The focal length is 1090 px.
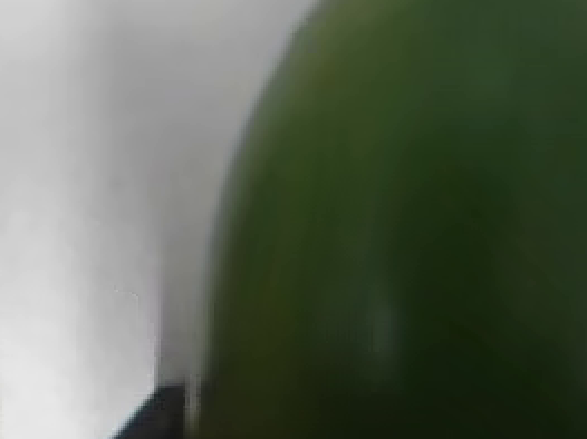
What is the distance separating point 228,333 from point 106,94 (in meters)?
0.027

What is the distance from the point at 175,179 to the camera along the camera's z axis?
0.109m

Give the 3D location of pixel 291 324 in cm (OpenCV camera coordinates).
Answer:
(0.0, 0.9, 9.0)

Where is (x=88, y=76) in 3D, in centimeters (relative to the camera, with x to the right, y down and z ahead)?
(-1.9, -1.3, 10.6)

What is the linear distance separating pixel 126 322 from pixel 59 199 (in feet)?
0.049

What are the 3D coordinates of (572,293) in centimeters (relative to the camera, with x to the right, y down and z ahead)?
(2.2, 0.6, 8.6)

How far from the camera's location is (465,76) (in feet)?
0.284

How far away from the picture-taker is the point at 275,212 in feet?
0.302

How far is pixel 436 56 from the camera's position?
3.45 inches

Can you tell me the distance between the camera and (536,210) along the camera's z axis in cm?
8.5

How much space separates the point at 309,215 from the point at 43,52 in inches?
1.27

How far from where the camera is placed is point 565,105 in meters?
0.087

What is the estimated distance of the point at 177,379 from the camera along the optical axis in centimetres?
12.0

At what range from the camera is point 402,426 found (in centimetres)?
8.6

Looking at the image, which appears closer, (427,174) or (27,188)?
(427,174)

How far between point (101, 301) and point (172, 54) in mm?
29

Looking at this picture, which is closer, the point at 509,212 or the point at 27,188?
the point at 509,212

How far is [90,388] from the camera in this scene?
0.122m

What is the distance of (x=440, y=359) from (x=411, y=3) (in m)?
0.029

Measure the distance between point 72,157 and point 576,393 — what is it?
0.176ft
